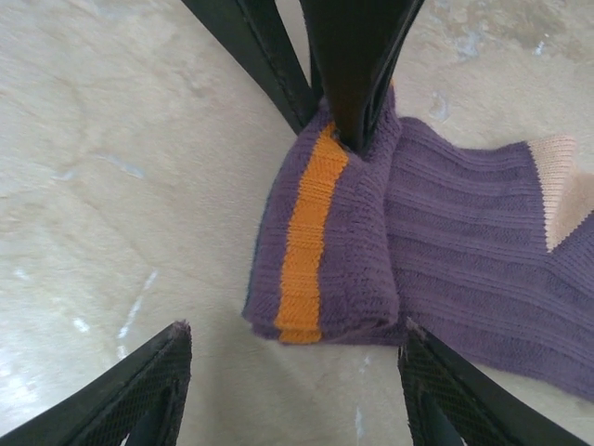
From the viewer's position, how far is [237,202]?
0.13m

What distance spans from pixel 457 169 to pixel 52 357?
0.15m

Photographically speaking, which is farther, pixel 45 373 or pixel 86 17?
pixel 86 17

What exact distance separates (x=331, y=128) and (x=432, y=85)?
9.0 centimetres

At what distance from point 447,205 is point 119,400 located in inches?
4.87

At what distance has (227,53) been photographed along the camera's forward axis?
150 millimetres

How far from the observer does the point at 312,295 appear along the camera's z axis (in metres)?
0.10

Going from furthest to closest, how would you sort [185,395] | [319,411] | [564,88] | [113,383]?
[564,88]
[319,411]
[185,395]
[113,383]

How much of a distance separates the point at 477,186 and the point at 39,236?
0.16 metres

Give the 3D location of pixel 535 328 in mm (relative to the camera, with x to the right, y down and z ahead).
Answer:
(88, 39, 132)

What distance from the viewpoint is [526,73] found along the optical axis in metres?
0.18

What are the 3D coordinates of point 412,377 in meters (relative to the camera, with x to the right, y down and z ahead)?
(0.029, 0.039, 0.089)

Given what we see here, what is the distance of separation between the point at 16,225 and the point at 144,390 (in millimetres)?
80

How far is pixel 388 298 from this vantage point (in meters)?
0.10

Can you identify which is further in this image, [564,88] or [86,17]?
[564,88]

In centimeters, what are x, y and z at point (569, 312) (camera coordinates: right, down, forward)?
(10.3, 3.4, 13.6)

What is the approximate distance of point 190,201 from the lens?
0.13 meters

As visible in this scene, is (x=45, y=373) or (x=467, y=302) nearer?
(x=45, y=373)

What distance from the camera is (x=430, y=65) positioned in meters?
0.17

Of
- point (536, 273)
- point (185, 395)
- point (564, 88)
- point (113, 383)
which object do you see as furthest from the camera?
point (564, 88)

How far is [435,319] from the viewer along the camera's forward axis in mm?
127

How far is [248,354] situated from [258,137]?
79mm

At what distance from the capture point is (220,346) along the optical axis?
0.12 metres
